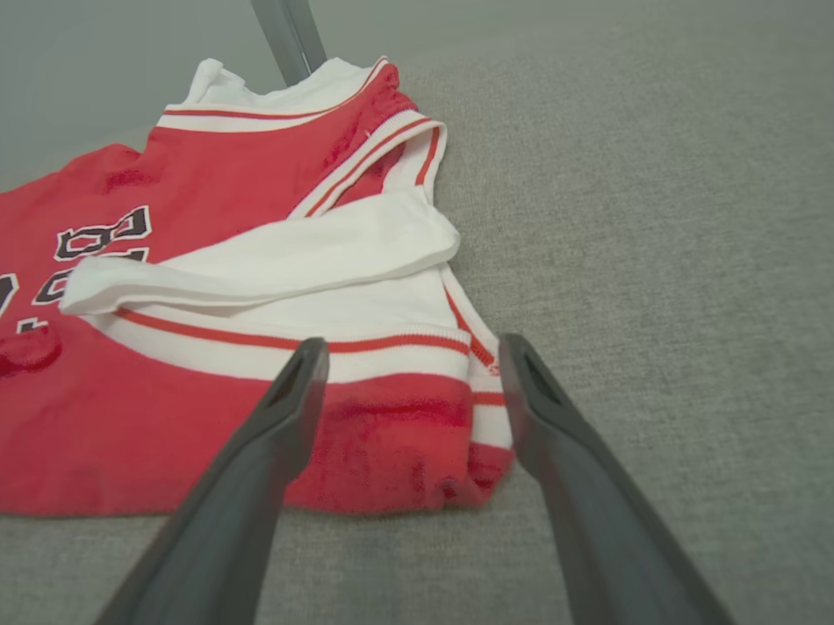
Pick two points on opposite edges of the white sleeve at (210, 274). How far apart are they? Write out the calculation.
Real size ≈ 13.3 cm
Endpoints: (60, 307), (449, 223)
Size in the image = sqrt((449 - 60)^2 + (307 - 223)^2) = 398 px
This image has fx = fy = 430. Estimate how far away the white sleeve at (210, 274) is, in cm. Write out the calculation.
Distance from the camera = focal length * real size / size in the image = 430 * 13.3 / 398 = 14.4 cm
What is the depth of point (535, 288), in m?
0.144
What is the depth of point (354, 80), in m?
0.268
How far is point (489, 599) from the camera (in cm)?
9.7
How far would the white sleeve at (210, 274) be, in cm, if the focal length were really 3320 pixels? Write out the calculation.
Distance from the camera = focal length * real size / size in the image = 3320 * 13.3 / 398 = 110.9 cm
